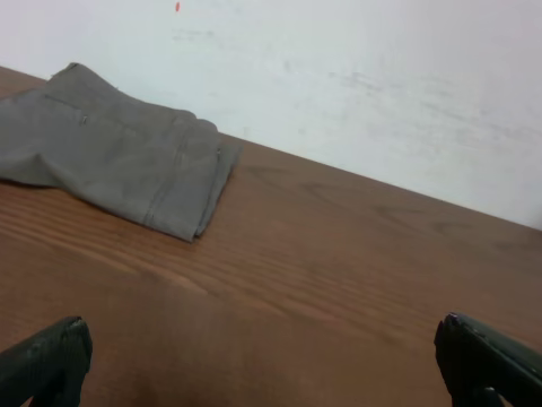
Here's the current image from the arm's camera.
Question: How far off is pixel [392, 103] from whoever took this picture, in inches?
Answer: ~21.9 inches.

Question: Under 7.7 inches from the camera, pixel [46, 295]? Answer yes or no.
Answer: No.

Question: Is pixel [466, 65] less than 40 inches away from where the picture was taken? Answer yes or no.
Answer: Yes.

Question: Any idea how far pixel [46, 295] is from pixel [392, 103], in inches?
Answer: ~19.8 inches.

